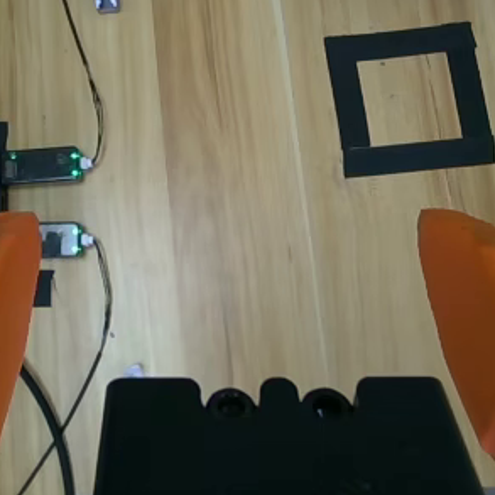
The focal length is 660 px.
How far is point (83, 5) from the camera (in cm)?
47.9
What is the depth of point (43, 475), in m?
0.42
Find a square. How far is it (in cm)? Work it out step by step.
Position in the image: (399, 44)
Edge pixels: (335, 109), (484, 92)
Size in the image = sqrt((484 - 335)**2 + (109 - 92)**2) = 150 px
True size ~ 10.3 cm
Depth = focal length * true size / size in the image = 660 * 10.3 / 150 = 45.3 cm
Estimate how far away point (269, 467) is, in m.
0.07
